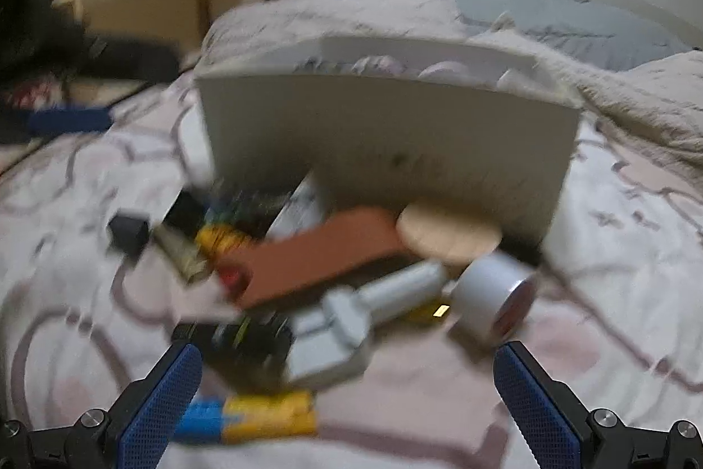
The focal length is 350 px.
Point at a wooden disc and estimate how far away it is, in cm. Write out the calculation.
Location: (453, 236)
Endpoints: (397, 221), (494, 248)
Span in pixels = √((494 − 397)² + (248 − 221)²) = 101 px
True span ≈ 6.4 cm
Distance = focal length × true span / span in pixels = 350 × 6.4 / 101 = 22.2 cm
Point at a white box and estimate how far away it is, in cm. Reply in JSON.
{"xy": [381, 140], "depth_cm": 23.2}
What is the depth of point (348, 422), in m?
0.14
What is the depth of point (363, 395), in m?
0.15
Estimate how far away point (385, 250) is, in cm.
18.5
